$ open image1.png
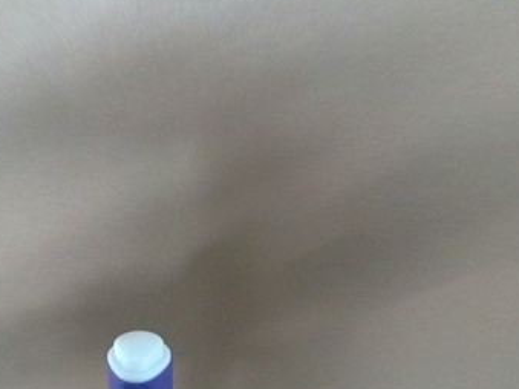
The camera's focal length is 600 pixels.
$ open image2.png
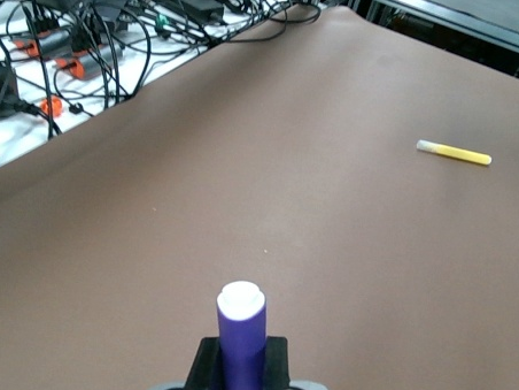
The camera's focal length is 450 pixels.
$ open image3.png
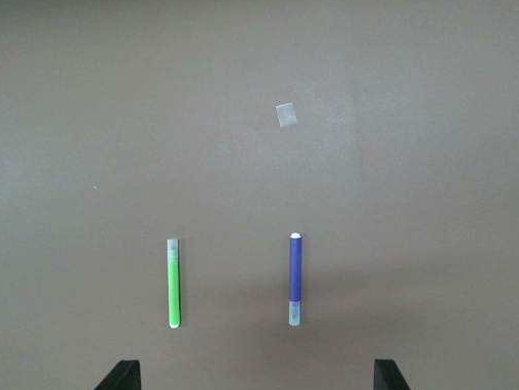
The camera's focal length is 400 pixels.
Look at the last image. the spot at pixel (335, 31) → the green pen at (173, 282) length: 41 cm
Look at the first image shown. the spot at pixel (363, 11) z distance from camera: 18 cm
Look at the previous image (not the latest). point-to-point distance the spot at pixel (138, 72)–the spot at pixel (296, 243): 41 cm
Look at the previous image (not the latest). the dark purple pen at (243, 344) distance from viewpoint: 14 cm
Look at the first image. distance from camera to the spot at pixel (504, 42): 19 cm
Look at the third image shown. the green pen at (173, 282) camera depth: 57 cm
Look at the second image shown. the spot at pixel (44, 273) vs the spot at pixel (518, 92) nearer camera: the spot at pixel (44, 273)
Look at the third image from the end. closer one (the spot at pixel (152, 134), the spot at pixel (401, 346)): the spot at pixel (152, 134)
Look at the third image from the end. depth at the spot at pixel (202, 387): 21 cm
